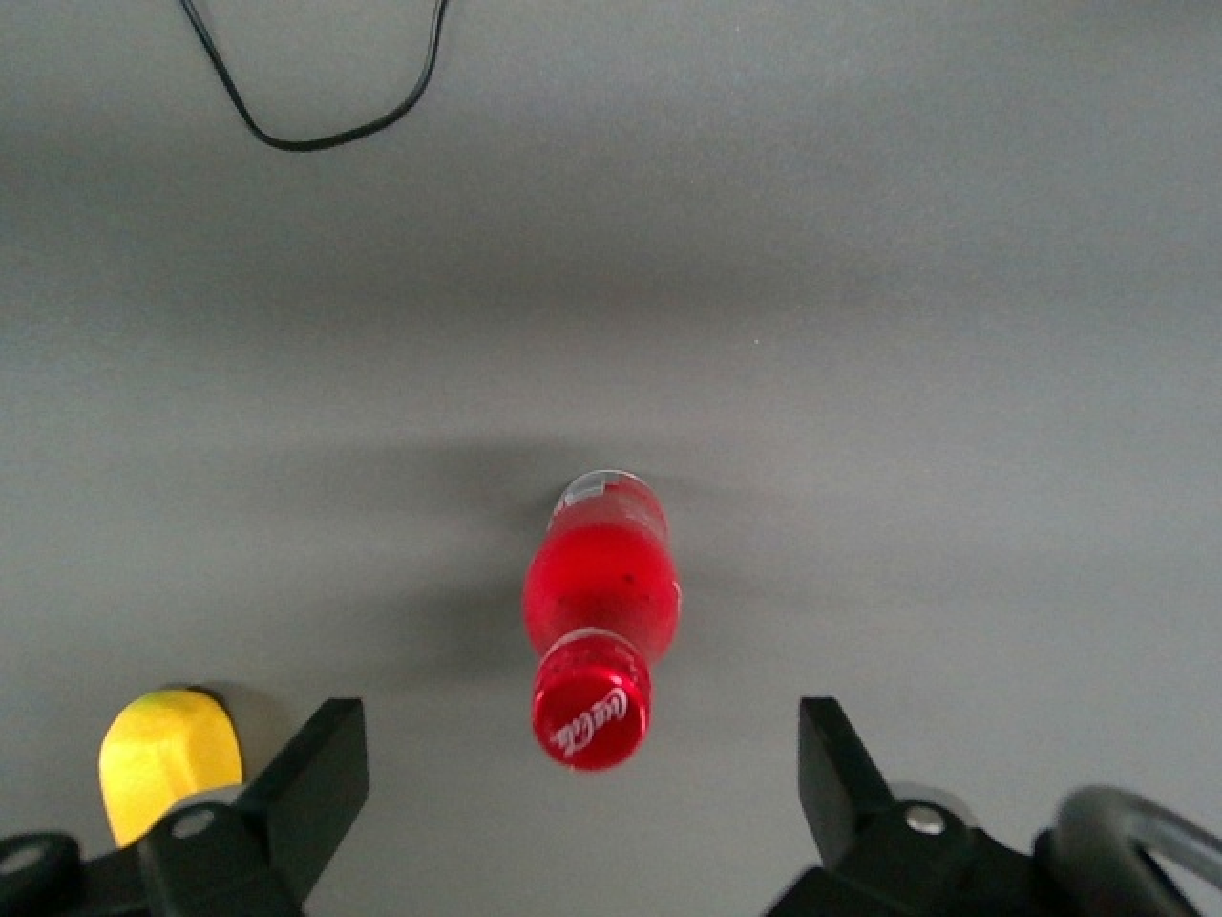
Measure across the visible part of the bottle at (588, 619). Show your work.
Real size ≈ 4.6 cm
Edge pixels: (526, 619), (676, 619)
Size in pixels = 676 − 526 = 150 px
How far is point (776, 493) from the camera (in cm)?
34.1
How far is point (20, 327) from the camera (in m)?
0.33
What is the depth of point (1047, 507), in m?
0.34
